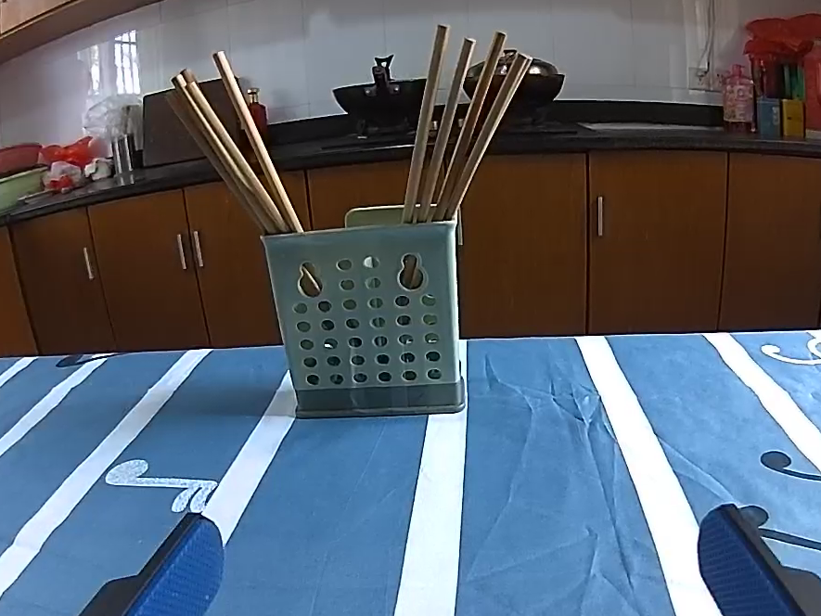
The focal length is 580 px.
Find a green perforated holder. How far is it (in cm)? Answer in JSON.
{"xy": [372, 344], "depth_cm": 40.3}
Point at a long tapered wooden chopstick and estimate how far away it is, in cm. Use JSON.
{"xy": [275, 185], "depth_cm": 34.8}
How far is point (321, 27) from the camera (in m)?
1.795
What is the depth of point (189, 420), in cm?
42.5
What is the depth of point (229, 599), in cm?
25.4
